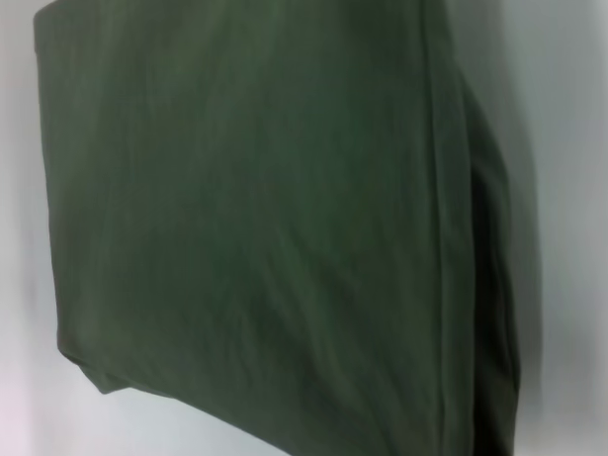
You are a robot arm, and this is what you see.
How far from the camera would you say the spot at 553,26 is?

Depth: 8.6 inches.

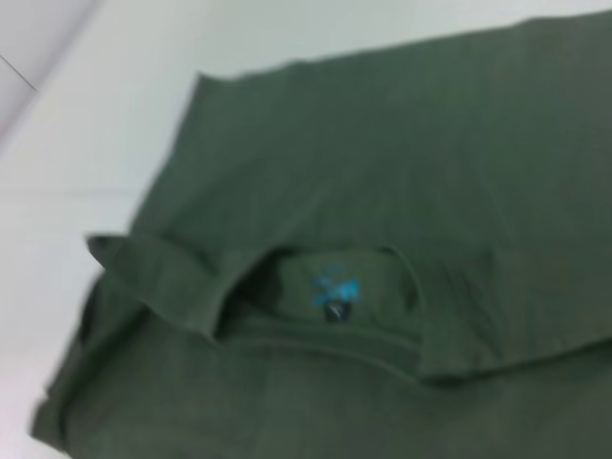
How far from the camera would you say the shirt located at 382,239 is?

Depth: 16.1 inches.

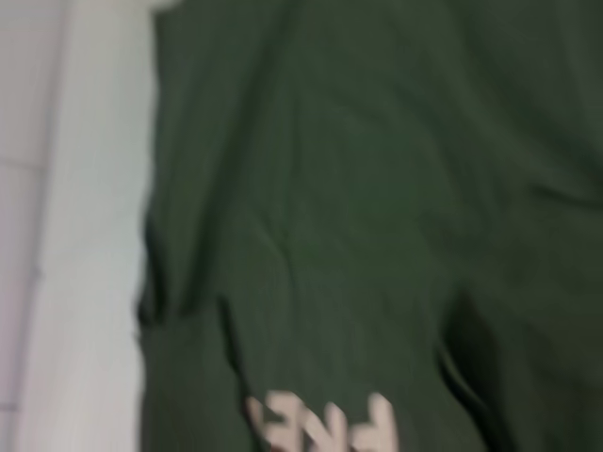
How far from the camera would you say the shirt located at 357,206 is?

Depth: 13.9 inches.

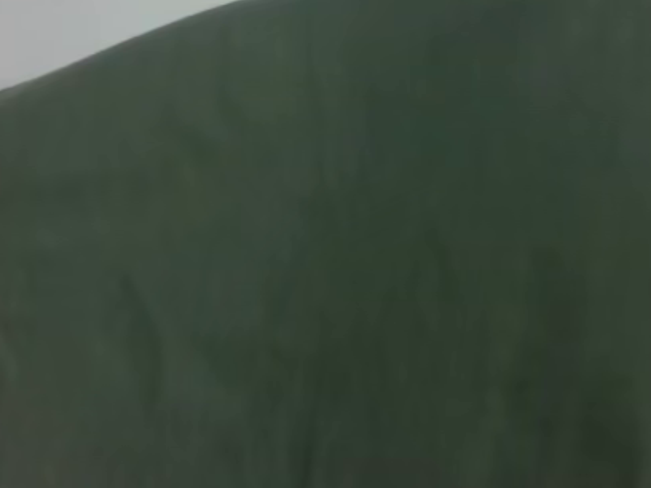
How far from the camera would you say the shirt located at 313,310 is?

Depth: 11.1 inches.

